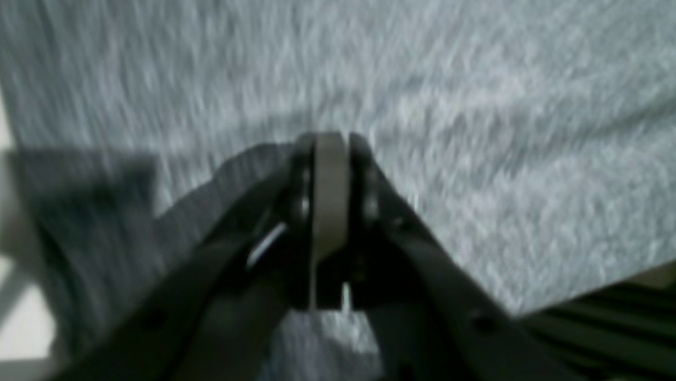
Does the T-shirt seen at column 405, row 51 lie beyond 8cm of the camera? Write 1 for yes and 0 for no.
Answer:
1
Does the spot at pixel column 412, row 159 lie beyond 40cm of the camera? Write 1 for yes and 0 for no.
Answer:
0
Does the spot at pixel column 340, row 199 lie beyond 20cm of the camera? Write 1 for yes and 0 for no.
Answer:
0
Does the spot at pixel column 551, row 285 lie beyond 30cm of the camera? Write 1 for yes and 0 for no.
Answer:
0
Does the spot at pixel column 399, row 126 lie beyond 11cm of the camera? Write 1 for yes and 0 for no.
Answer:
1
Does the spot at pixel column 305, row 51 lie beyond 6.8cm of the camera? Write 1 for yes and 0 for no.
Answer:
1
